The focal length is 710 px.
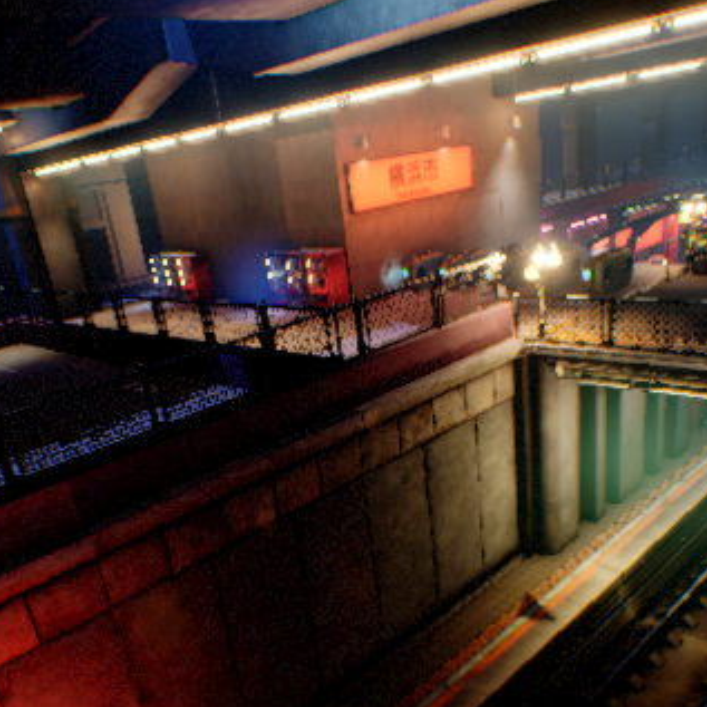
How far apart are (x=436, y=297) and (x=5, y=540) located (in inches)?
411

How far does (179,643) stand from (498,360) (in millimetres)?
10187

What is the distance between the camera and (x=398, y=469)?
15981 millimetres

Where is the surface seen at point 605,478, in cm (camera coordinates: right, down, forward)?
(789, 405, 2236)

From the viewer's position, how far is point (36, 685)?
1032 cm

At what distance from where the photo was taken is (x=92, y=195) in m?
44.9

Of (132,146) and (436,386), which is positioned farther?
(132,146)

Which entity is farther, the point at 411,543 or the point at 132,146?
the point at 132,146

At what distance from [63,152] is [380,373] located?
1811cm

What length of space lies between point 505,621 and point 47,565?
11.5 meters

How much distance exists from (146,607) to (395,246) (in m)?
18.4

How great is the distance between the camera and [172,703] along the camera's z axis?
39.8ft

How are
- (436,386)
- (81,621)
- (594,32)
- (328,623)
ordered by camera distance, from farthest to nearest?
(436,386), (328,623), (594,32), (81,621)

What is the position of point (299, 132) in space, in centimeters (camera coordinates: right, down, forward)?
(-187, -726, 2576)

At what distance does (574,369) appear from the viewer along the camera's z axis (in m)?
18.4

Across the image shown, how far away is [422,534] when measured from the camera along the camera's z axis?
1684cm

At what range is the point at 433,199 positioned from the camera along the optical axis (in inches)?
1125

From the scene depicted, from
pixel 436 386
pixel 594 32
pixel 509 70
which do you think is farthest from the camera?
pixel 509 70

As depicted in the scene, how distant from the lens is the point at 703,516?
22246mm

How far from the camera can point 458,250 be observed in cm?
2994

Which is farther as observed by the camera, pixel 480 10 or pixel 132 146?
pixel 132 146

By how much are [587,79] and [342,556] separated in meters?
20.7

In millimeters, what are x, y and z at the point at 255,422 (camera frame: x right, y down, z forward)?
(-1845, 1366, 13241)
